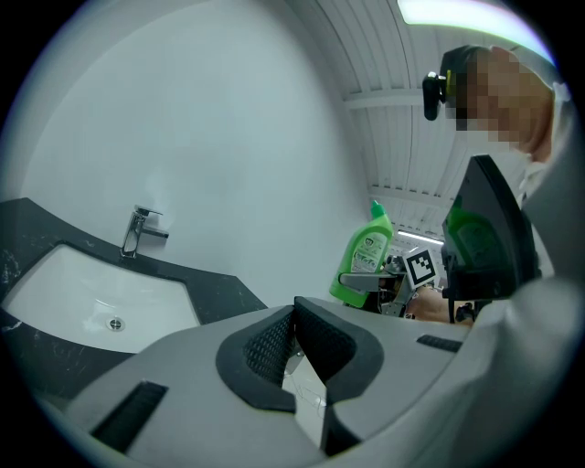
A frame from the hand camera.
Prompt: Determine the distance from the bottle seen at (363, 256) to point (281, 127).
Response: 78.4 cm

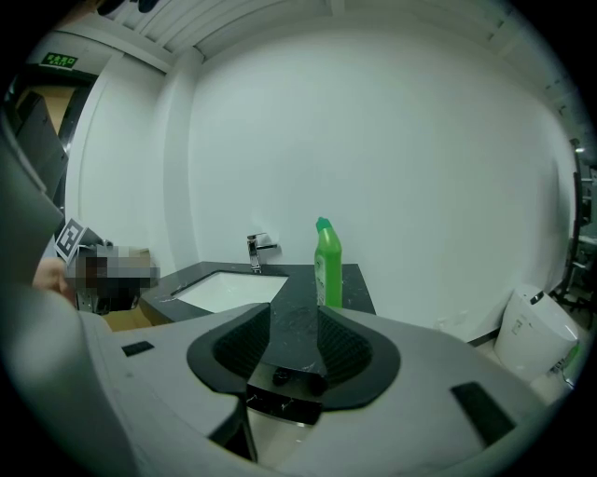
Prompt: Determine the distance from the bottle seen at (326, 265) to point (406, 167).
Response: 60.1 cm

